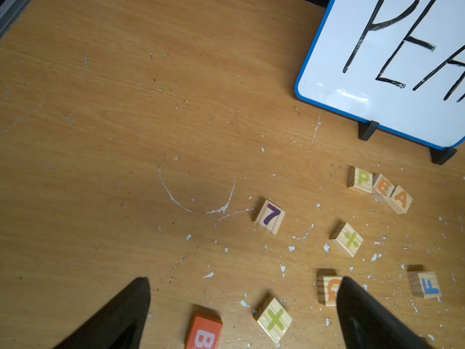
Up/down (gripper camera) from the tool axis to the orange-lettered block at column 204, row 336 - down
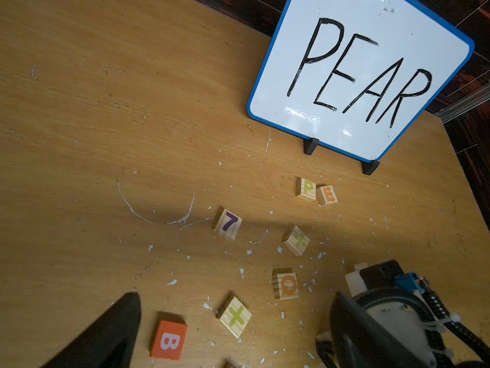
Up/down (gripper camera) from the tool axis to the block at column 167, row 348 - down
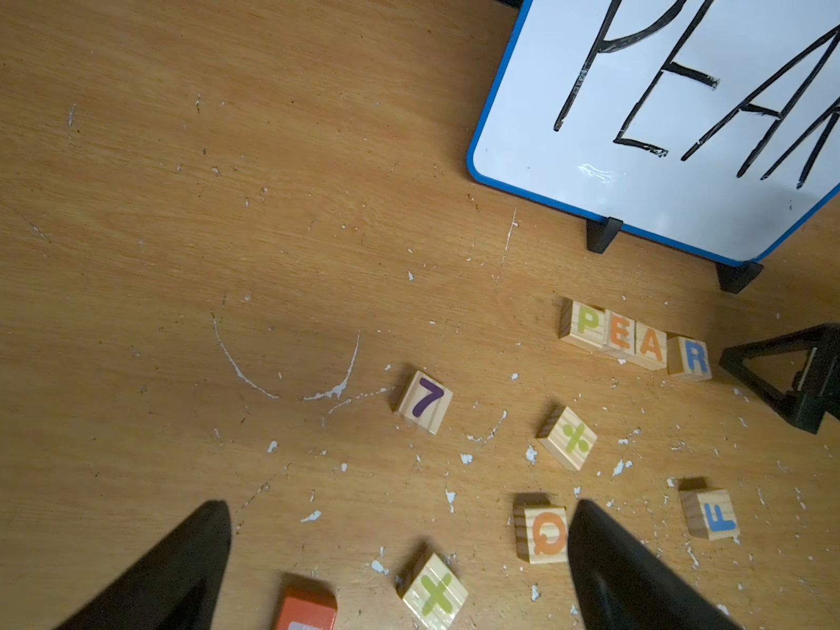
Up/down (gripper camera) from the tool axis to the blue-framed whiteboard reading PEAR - up
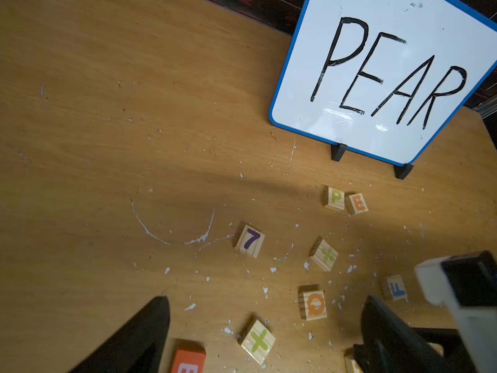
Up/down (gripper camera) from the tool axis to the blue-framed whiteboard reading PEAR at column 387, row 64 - up
